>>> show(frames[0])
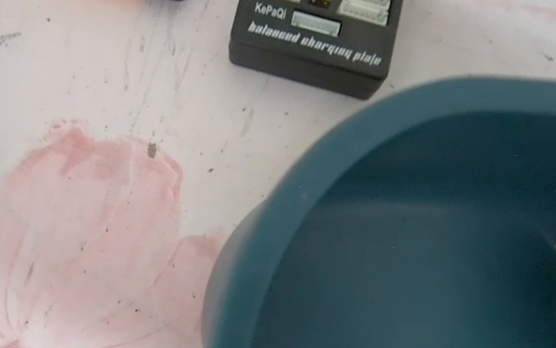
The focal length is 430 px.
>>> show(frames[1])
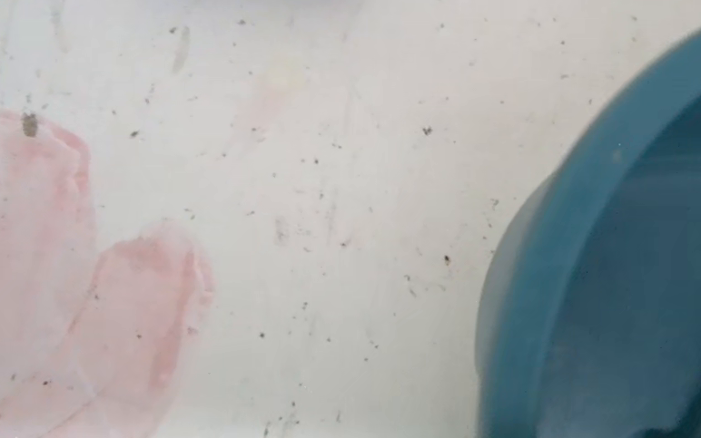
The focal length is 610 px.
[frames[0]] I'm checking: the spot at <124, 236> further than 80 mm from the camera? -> yes
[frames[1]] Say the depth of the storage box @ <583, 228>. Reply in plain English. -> 69 mm, roughly.
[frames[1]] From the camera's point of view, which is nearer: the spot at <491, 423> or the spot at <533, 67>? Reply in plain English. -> The spot at <491, 423> sits closer.
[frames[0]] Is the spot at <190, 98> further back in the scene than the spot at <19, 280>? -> yes
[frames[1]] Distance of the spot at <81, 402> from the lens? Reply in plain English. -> The spot at <81, 402> sits about 180 mm away.
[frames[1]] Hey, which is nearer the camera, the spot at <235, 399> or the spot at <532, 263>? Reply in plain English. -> The spot at <532, 263>, by the look of it.
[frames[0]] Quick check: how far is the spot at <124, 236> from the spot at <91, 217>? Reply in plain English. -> approx 17 mm
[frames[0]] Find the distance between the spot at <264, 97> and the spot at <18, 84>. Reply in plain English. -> The distance is about 110 mm.
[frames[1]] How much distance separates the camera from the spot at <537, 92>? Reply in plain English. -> That's 172 mm.
